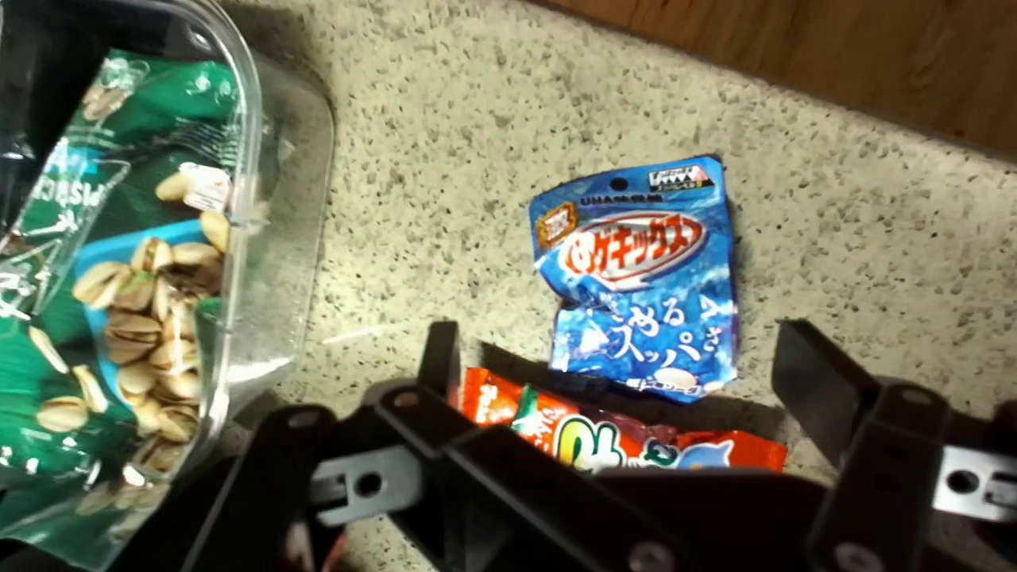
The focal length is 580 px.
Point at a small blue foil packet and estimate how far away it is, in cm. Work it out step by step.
Pixel: (651, 293)
Opposite edges: (622, 168), (657, 394)
Apparent size = √((657 − 622)² + (394 − 168)²) = 229 px
Real size ≈ 10.0 cm
Distance = focal length × real size ÷ apparent size = 580 × 10.0 ÷ 229 = 25.3 cm
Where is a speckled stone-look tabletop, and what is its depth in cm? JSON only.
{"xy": [428, 199], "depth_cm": 27.6}
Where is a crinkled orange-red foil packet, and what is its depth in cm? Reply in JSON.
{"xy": [588, 438], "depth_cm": 25.2}
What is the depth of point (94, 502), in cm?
23.4
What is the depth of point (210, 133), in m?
0.238
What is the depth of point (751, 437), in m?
0.245
